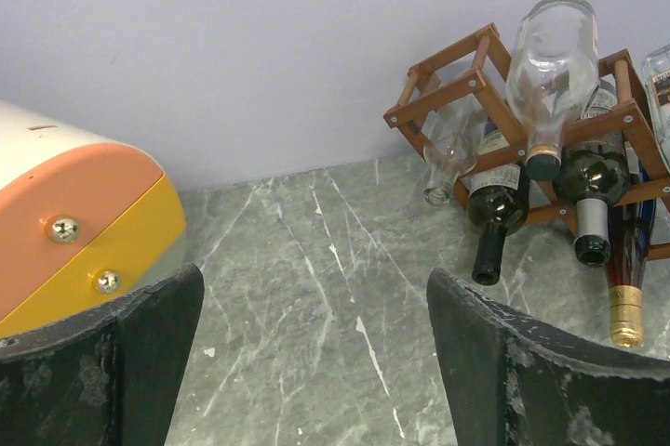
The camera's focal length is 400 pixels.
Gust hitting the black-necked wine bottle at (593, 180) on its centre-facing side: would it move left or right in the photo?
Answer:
right
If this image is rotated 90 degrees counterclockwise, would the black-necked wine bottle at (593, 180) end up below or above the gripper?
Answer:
above
